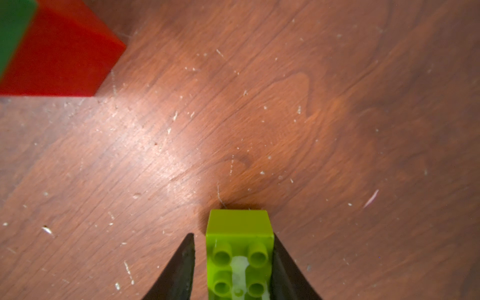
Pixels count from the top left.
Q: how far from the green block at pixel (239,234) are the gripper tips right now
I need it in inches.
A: 0.8
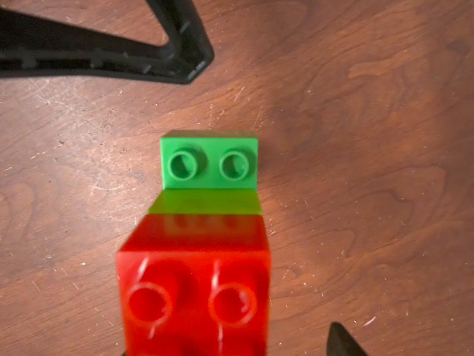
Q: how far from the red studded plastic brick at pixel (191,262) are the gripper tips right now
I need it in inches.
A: 2.2
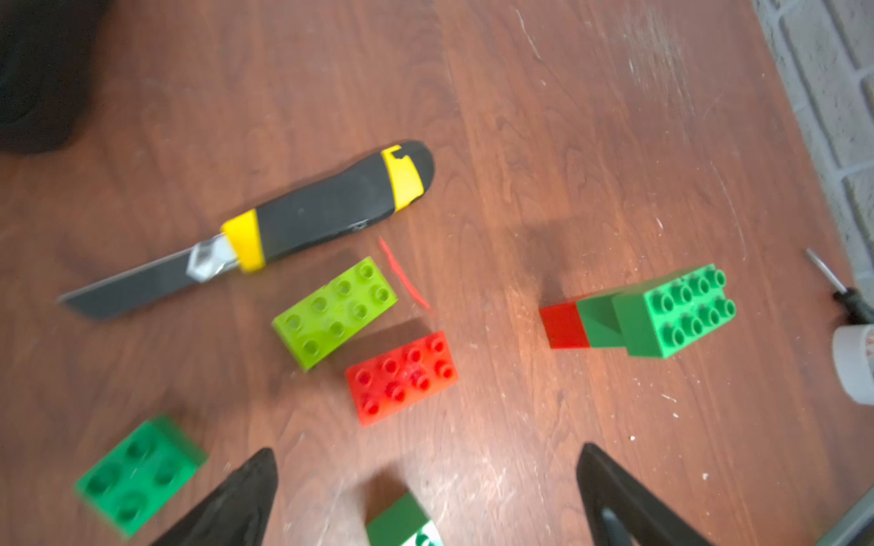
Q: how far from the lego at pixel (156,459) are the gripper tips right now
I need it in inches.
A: 5.3
